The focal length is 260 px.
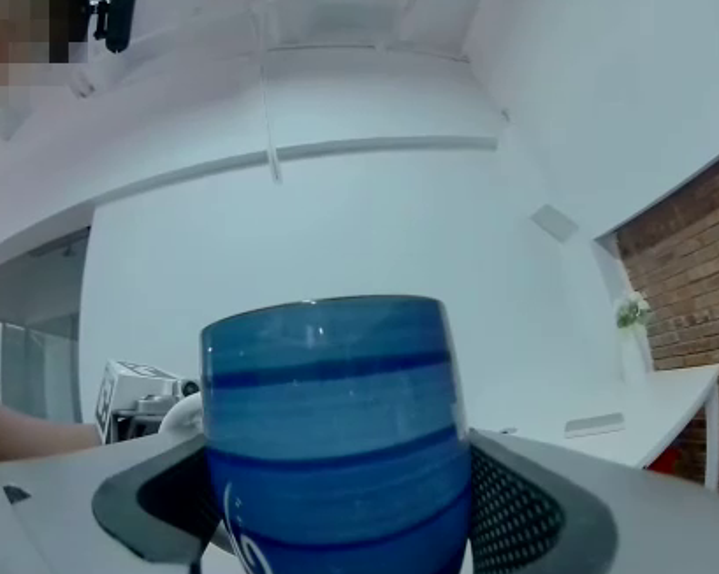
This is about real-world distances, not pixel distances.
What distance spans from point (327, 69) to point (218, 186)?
0.94m

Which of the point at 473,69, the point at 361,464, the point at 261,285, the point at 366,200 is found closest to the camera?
the point at 361,464

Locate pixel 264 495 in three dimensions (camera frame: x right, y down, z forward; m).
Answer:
(-0.026, 0.058, 0.059)

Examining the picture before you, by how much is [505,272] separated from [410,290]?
0.44 metres

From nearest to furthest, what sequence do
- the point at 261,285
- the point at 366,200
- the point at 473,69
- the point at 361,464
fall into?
the point at 361,464
the point at 261,285
the point at 366,200
the point at 473,69

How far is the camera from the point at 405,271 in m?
1.01

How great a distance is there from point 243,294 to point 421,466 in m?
0.96

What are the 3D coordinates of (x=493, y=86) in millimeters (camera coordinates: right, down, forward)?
(821, -1215, 1315)

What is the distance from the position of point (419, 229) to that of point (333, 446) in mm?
1077

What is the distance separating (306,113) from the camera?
1143 mm

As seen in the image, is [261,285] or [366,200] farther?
[366,200]

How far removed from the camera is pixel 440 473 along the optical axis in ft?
0.23

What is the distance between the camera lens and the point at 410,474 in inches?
2.52

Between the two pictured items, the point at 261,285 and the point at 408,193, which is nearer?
the point at 261,285

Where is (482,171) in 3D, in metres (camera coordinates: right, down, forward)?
(0.613, -0.576, 1.208)

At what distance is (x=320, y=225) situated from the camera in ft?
3.37

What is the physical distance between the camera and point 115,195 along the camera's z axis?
0.96 m

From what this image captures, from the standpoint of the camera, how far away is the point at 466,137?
47.40 inches

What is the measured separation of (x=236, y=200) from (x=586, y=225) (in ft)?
5.14

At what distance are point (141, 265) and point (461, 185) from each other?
1449 mm

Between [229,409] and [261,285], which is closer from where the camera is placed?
[229,409]

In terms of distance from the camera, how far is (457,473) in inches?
2.96

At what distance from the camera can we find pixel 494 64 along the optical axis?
4.084 ft
